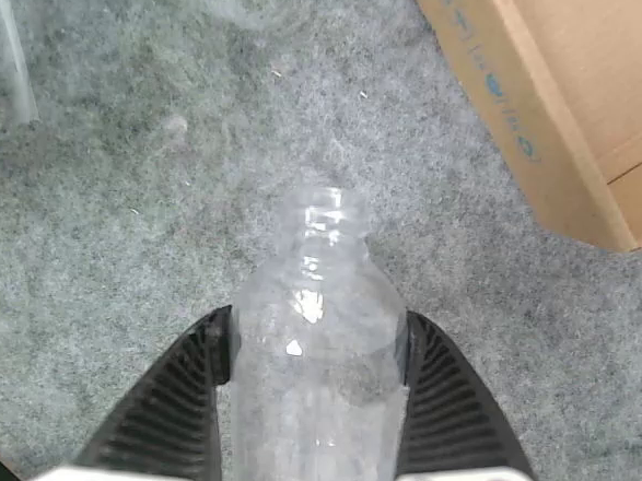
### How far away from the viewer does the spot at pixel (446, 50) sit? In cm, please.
approximately 18.3 centimeters

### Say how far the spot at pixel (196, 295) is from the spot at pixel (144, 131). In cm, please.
approximately 6.6 centimeters

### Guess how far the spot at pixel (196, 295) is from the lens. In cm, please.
approximately 19.9 centimeters

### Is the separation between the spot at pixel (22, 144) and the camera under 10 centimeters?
nope

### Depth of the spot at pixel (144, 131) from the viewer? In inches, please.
approximately 7.4 inches

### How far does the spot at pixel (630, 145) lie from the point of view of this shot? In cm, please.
approximately 19.4 centimeters

